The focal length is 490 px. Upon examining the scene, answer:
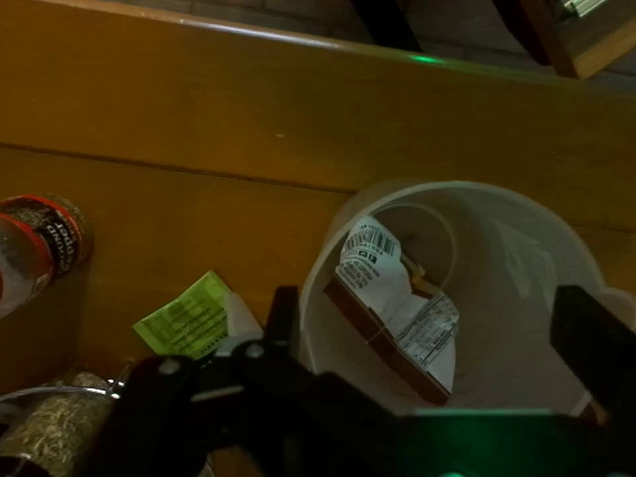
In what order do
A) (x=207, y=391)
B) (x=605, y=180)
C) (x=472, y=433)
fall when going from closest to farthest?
1. (x=472, y=433)
2. (x=207, y=391)
3. (x=605, y=180)

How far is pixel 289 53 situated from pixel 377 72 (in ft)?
0.171

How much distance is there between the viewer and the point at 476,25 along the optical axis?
1106 mm

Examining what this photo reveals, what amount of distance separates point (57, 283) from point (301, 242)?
6.13 inches

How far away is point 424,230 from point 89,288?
0.216 metres

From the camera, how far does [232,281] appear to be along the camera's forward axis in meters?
0.314

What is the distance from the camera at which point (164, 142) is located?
0.294m

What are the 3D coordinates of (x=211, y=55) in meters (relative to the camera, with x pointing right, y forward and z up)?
(-0.061, 0.282, 0.105)

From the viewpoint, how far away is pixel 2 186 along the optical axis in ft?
0.980

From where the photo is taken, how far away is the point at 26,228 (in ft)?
0.805

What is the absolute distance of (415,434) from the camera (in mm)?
79

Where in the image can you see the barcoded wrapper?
(400,309)

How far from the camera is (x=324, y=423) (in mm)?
84

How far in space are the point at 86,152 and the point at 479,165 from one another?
238 millimetres

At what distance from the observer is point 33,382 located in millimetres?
329

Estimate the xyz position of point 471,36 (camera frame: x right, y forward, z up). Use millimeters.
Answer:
(354, 1112, 465)

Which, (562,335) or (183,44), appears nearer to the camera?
(562,335)

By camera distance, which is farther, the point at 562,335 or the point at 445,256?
the point at 445,256
